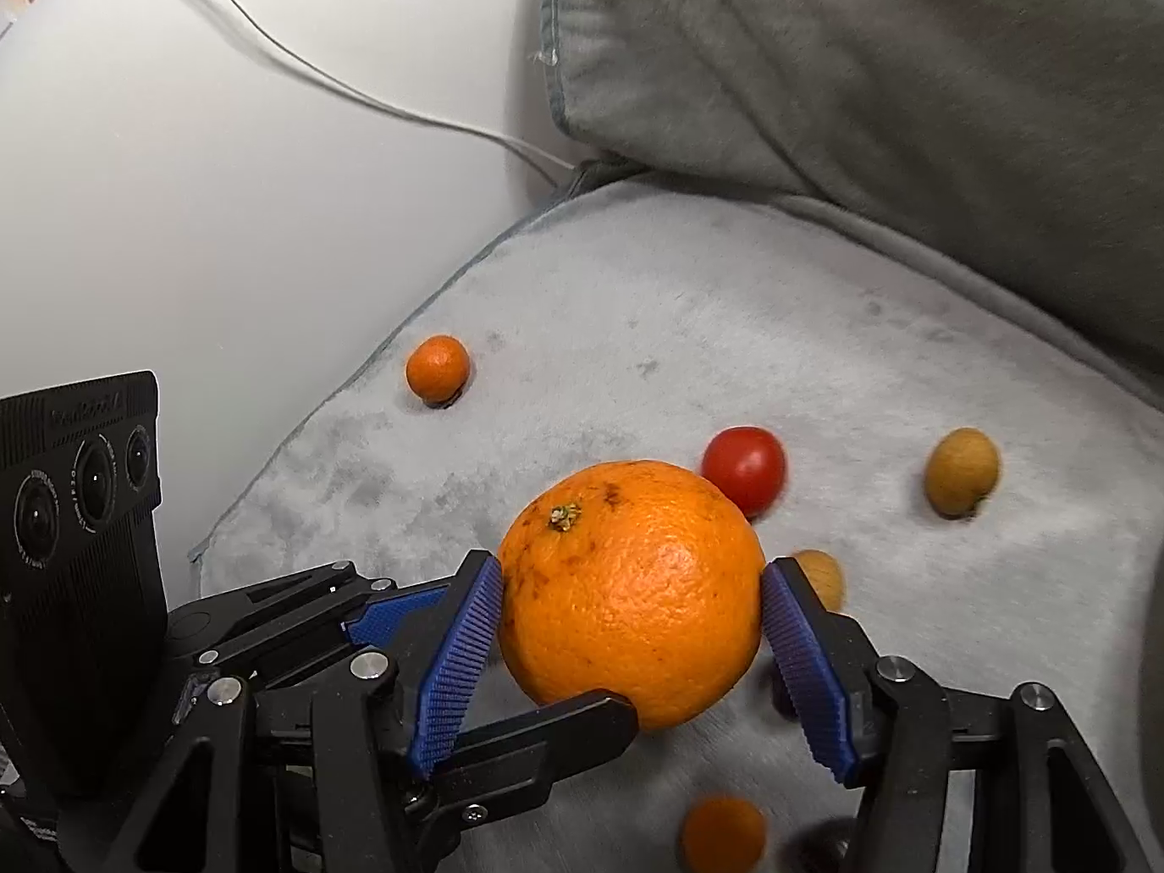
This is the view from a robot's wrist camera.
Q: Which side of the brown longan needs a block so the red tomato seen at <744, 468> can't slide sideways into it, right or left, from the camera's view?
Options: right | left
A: left
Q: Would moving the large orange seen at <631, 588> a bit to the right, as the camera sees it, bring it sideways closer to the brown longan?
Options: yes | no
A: yes
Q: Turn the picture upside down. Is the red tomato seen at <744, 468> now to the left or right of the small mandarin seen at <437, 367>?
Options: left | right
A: left
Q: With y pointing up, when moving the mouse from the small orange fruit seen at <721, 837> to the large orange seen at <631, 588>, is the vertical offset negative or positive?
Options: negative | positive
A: positive
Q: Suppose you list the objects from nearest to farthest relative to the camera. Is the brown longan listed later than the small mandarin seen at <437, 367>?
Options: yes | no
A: no
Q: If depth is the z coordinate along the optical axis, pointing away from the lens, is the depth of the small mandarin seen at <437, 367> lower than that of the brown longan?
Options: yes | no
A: no
